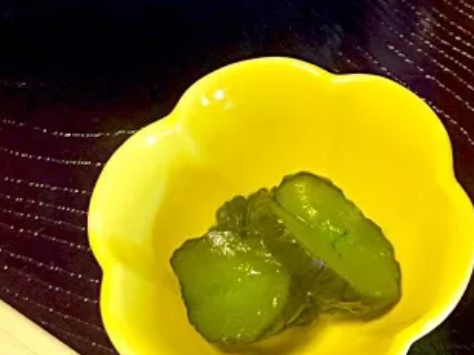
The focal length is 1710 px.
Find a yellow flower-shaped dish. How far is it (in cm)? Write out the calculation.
Pixel: (259, 155)
Edge pixels: (102, 303), (450, 159)
Span in the image = sqrt((450 - 102)^2 + (303 - 159)^2) = 377 px
Physical span: about 8.1 cm
Depth = focal length * physical span / span in the image = 1710 * 8.1 / 377 = 36.7 cm
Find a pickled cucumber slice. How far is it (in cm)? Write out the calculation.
Pixel: (339, 243)
Edge pixels: (287, 179), (391, 306)
Span in the image = sqrt((391 - 287)^2 + (306 - 179)^2) = 164 px
Physical span: about 3.3 cm
Depth = focal length * physical span / span in the image = 1710 * 3.3 / 164 = 34.4 cm
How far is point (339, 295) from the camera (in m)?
0.35
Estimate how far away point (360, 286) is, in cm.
34.3
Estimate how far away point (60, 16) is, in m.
0.41
